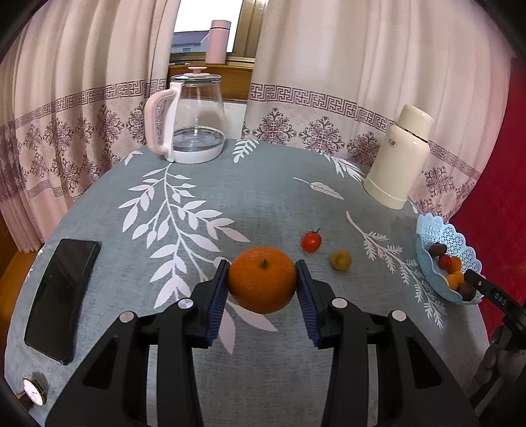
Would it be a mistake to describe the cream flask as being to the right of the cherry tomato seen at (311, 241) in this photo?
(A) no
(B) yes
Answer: A
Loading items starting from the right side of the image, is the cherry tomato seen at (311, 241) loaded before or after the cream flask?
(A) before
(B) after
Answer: B
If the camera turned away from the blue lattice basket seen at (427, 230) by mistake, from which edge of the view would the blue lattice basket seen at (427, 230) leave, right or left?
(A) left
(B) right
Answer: B
